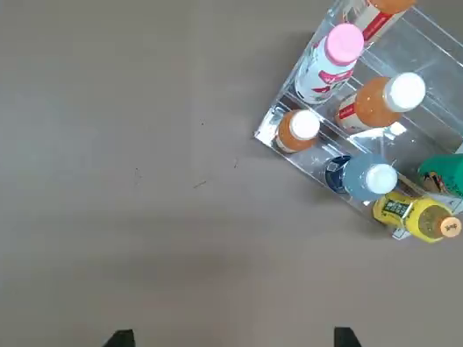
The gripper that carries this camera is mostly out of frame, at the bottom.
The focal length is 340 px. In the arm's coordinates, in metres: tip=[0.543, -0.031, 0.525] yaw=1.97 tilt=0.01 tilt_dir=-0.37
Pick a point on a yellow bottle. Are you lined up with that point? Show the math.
Yellow bottle: pixel (429, 221)
Going straight down, the gripper lands at: (254, 207)
Error right in the image: about 0.253 m
Error up in the image: about -0.003 m
Image right, in the arm's axes = (cos(yaw), sin(yaw)) = (cos(1.97), sin(1.97)) = (-0.389, 0.921)
Image up, in the arm's axes = (-sin(yaw), cos(yaw)) = (-0.921, -0.389)
Move = error right * image right + error up * image up = 0.253 * (-0.389, 0.921) + (-0.003) * (-0.921, -0.389) = (-0.096, 0.234) m
New position = tip + move = (0.543, -0.031) + (-0.096, 0.234) = (0.447, 0.203) m
Length of the move = sqrt((-0.096)^2 + 0.234^2) = 0.253 m
Lined up (within 0.02 m)? 0.253 >= 0.02, so no
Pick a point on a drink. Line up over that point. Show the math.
Drink: pixel (381, 101)
Going straight down, the gripper lands at: (254, 207)
Error right in the image: about 0.150 m
Error up in the image: about 0.149 m
Image right, in the arm's axes = (cos(yaw), sin(yaw)) = (cos(1.97), sin(1.97)) = (-0.389, 0.921)
Image up, in the arm's axes = (-sin(yaw), cos(yaw)) = (-0.921, -0.389)
Move = error right * image right + error up * image up = 0.150 * (-0.389, 0.921) + 0.149 * (-0.921, -0.389) = (-0.196, 0.080) m
New position = tip + move = (0.543, -0.031) + (-0.196, 0.080) = (0.347, 0.049) m
Length of the move = sqrt((-0.196)^2 + 0.080^2) = 0.212 m
Already lined up (within 0.02 m)? 0.212 >= 0.02, so no
